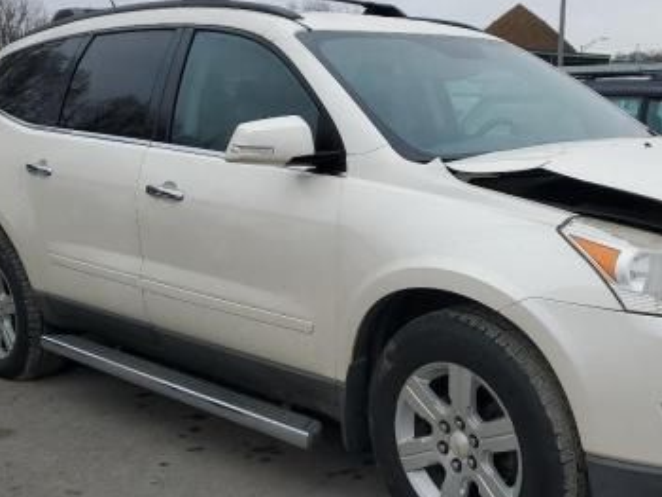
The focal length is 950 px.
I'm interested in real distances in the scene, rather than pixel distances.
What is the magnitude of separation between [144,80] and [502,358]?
223 centimetres

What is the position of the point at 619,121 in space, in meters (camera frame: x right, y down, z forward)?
(1.18, -0.52, 3.84)

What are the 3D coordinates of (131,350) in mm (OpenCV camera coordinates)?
(-906, 472, 4450)

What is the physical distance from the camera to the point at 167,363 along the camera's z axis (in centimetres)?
422

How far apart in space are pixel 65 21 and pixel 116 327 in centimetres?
164

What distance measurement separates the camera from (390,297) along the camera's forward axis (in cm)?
301

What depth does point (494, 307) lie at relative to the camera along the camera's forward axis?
2.63m

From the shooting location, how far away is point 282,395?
351cm

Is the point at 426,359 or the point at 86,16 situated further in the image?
the point at 86,16

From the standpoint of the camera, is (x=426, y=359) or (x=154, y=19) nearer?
(x=426, y=359)

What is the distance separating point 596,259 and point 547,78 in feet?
5.90

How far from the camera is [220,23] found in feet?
12.7

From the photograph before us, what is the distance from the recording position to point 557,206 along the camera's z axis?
2650mm

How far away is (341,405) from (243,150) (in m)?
0.91

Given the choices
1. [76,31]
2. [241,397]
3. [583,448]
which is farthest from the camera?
[76,31]

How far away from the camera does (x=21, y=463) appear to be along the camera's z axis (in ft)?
13.1

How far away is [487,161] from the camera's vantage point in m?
2.89

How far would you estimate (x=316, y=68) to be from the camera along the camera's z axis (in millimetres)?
3409

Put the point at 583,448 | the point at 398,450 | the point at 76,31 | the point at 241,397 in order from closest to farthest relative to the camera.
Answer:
the point at 583,448
the point at 398,450
the point at 241,397
the point at 76,31

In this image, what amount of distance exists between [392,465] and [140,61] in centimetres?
216

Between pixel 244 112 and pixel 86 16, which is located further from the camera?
pixel 86 16

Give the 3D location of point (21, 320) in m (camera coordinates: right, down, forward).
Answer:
(-1.53, 0.36, 4.91)

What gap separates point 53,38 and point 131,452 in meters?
2.16
